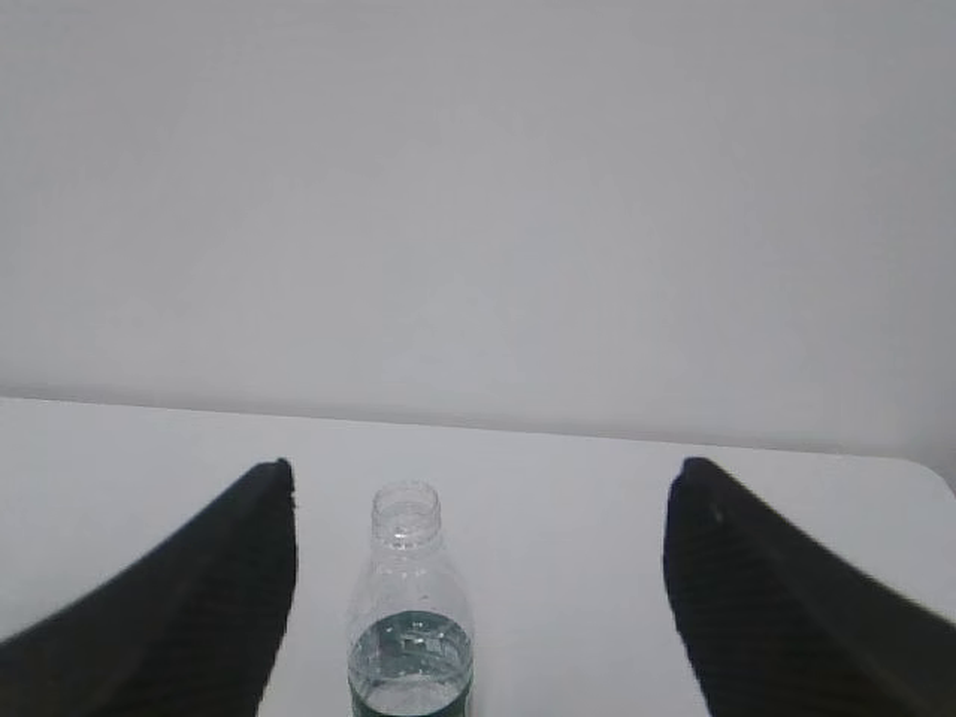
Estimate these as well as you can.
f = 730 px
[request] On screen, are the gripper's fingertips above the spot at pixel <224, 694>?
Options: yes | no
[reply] yes
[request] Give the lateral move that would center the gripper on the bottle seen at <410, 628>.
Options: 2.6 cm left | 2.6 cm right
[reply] 2.6 cm left
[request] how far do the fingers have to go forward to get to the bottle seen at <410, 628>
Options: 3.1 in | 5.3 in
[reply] 5.3 in
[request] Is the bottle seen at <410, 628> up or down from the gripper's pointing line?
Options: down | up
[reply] down
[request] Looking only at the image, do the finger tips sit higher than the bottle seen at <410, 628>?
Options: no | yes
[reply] yes
